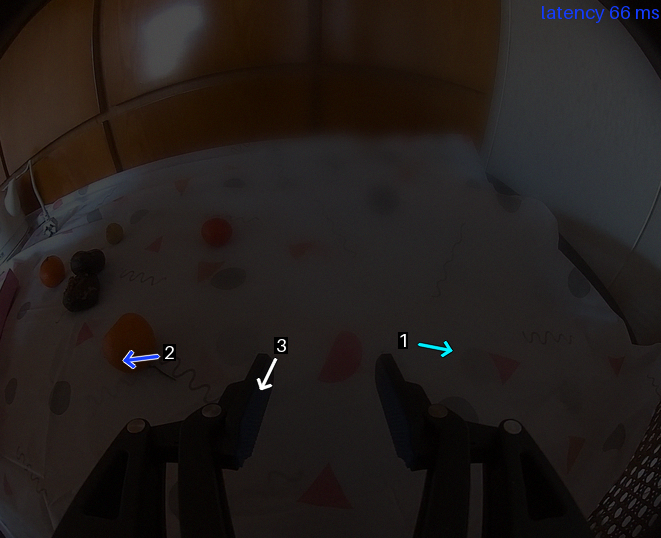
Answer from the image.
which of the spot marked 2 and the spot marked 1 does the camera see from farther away The farther one is the spot marked 1.
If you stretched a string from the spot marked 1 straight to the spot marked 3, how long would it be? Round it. Looks like 13 centimeters.
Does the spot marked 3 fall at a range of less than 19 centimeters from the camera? Yes.
